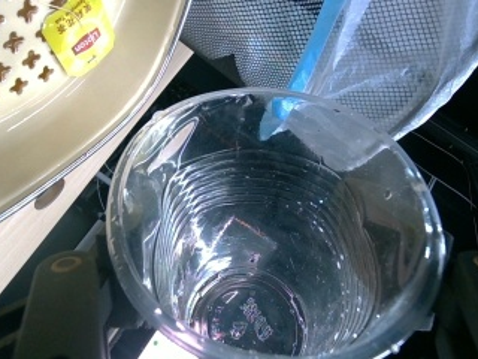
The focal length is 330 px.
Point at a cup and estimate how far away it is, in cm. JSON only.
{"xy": [277, 240], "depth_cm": 16.0}
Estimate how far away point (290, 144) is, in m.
0.132
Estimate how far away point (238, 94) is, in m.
0.116
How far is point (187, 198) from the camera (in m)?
0.136
